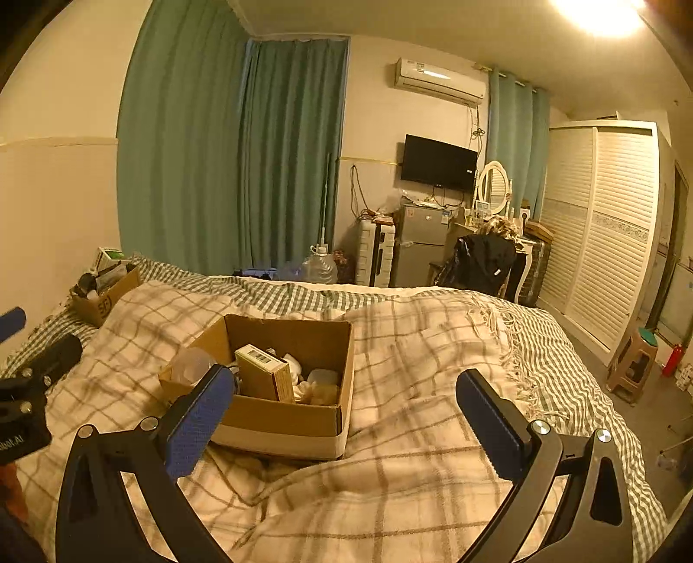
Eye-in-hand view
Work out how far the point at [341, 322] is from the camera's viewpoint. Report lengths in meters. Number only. 0.399
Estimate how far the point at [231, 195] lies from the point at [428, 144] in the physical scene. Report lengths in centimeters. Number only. 181.7
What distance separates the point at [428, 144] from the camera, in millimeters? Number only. 2070
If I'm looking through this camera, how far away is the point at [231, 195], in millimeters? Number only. 2104
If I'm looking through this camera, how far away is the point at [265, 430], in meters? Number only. 0.244
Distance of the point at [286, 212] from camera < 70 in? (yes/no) no
